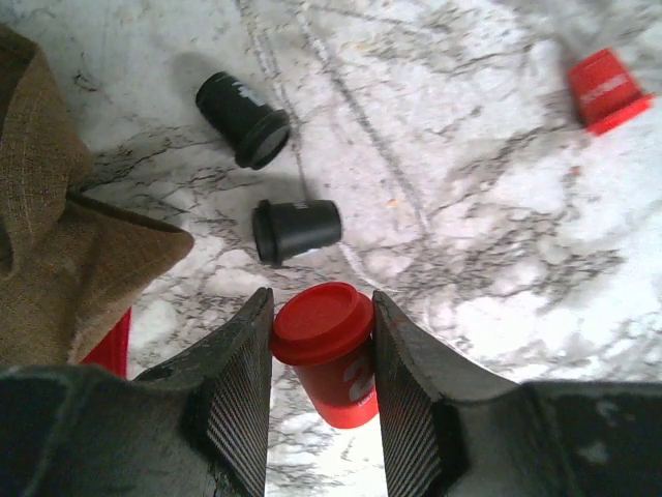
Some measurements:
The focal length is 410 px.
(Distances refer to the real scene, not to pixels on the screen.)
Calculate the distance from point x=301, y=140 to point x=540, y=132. ~0.150 m
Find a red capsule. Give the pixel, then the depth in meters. x=336, y=357, 0.120 m
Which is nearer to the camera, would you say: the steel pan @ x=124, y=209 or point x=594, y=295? I can't see the steel pan here.
